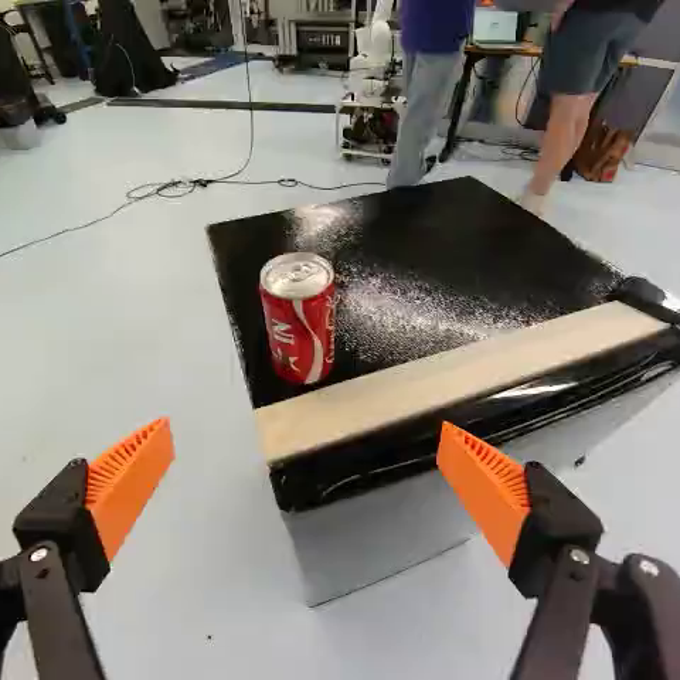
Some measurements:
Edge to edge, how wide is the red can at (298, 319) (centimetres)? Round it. It measures about 6 centimetres.
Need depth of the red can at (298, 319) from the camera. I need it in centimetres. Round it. Estimated at 27 centimetres.
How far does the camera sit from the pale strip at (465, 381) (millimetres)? I'd estimate 308 millimetres.
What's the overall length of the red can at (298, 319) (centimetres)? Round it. It measures roughly 11 centimetres.
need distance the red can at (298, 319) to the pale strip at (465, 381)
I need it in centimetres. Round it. Around 16 centimetres.
